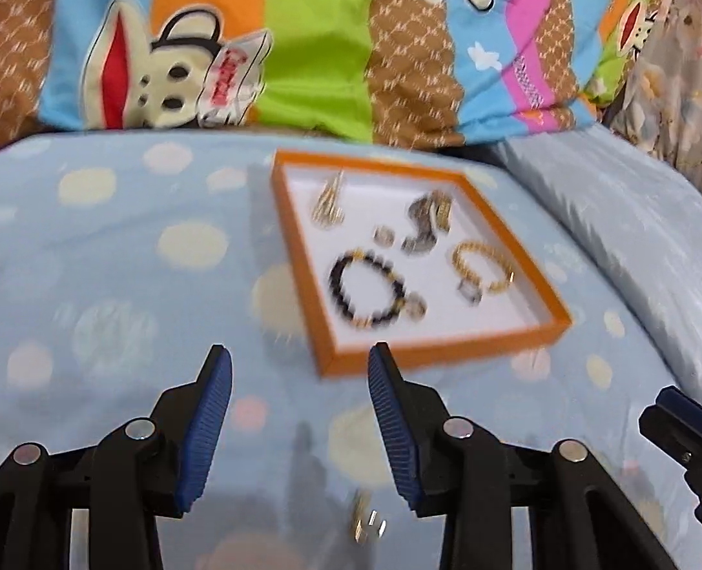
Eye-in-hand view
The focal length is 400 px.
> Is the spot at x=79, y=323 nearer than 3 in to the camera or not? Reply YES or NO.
NO
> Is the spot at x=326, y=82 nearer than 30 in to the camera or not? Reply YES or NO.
YES
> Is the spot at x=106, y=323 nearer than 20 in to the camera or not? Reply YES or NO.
YES
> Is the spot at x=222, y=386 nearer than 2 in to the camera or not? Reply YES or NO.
NO
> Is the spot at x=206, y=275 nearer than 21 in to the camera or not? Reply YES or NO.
YES
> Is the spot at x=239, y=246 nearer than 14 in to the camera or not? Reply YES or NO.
YES
